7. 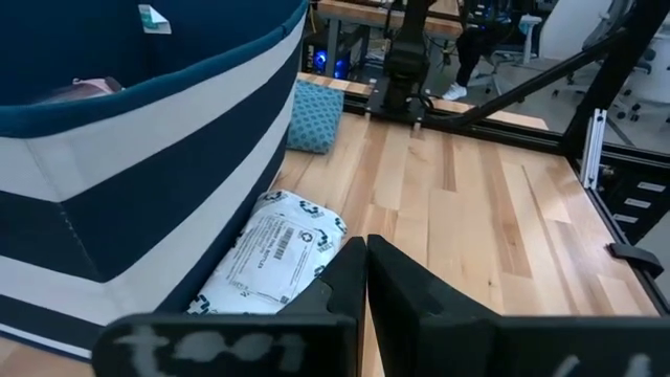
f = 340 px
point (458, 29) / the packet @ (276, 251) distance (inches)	73
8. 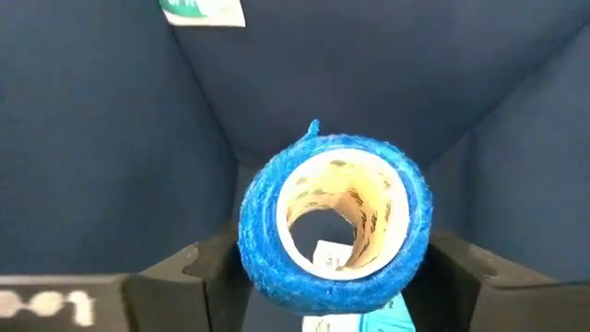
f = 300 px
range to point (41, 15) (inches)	4
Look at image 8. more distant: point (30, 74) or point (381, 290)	point (30, 74)
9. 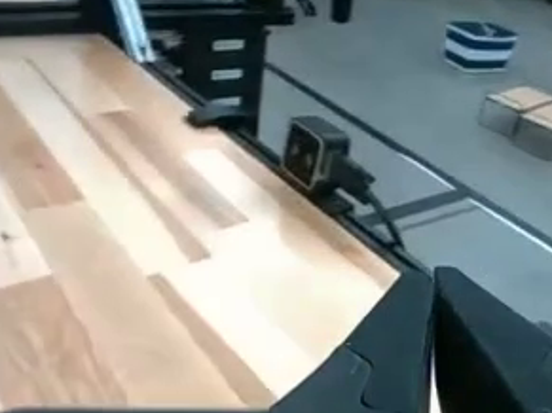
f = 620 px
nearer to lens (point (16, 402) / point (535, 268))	point (16, 402)
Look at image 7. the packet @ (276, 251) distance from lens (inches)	14
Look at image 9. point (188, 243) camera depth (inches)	17
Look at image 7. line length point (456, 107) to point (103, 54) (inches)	28
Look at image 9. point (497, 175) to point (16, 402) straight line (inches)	98
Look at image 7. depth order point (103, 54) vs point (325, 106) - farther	point (325, 106)
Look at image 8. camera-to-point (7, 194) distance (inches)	4
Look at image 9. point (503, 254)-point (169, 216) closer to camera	point (169, 216)
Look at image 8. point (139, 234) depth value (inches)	6
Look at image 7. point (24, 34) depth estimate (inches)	13
